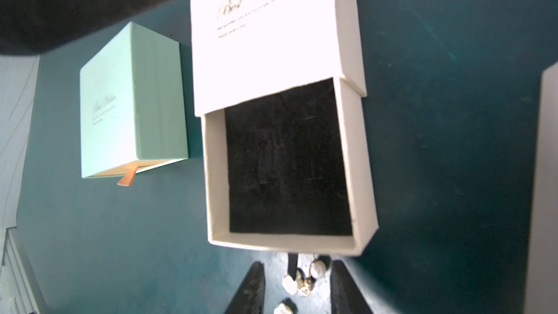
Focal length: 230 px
**How far are the tips of the gripper jaws from the mint-green box at pixel 132,108?
A) 0.069 m B) 0.016 m C) 0.033 m D) 0.144 m**
D)

**In the gripper's own coordinates, how far up or down is the white jewelry box at pixel 280,86 from its approach axis?
A) 0.068 m up B) 0.068 m down**
A)

**How far past the fingertips, in the pointing direction, is the white jewelry box at pixel 280,86?
A) 0.031 m B) 0.019 m**
A)

